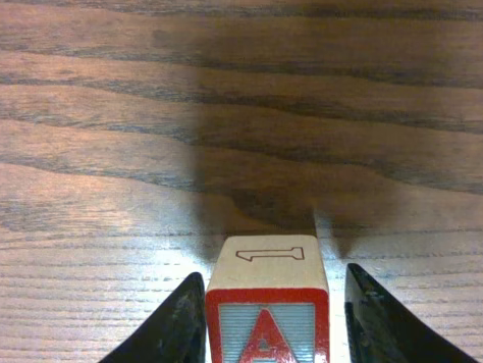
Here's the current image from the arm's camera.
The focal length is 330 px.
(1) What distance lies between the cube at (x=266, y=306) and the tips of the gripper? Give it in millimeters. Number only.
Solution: 19
